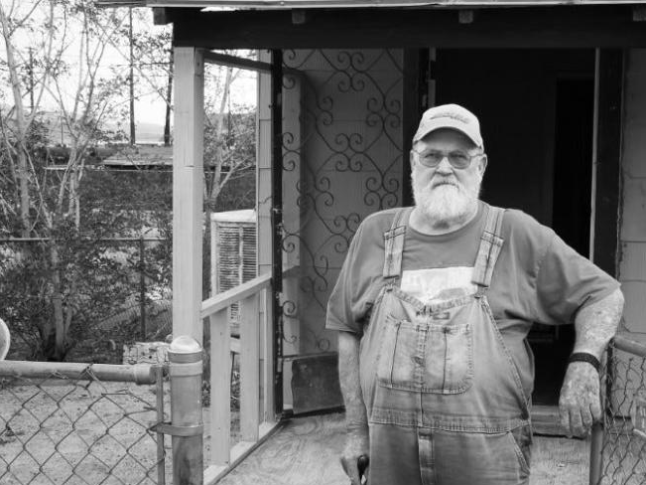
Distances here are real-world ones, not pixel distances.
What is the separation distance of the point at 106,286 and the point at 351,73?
4.05 meters

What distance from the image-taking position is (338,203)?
6.95m

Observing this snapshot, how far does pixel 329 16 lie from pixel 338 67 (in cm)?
185

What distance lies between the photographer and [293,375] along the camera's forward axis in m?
6.59

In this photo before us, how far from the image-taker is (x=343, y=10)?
5.01 m

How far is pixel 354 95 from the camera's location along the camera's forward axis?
690cm

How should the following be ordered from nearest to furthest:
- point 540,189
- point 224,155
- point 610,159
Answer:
point 610,159
point 540,189
point 224,155

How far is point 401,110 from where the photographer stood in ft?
22.5

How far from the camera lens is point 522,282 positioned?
2.79m

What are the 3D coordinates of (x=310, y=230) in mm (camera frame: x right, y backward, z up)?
(-85, -7015, 84)

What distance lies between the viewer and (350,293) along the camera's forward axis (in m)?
2.98

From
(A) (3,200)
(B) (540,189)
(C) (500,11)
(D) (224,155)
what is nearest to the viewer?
(C) (500,11)

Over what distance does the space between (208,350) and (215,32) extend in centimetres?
252

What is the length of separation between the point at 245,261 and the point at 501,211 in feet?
13.9

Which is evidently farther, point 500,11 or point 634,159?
point 634,159

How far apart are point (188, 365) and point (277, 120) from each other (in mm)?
4080

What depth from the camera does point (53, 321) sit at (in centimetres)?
950

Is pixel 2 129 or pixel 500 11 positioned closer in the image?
pixel 500 11

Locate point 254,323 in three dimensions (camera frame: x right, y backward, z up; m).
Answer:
(-0.42, -6.32, -0.50)

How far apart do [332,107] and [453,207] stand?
4181 mm

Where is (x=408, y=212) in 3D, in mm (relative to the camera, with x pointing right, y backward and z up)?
(249, -2968, 88)

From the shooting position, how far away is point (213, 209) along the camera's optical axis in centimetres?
1300
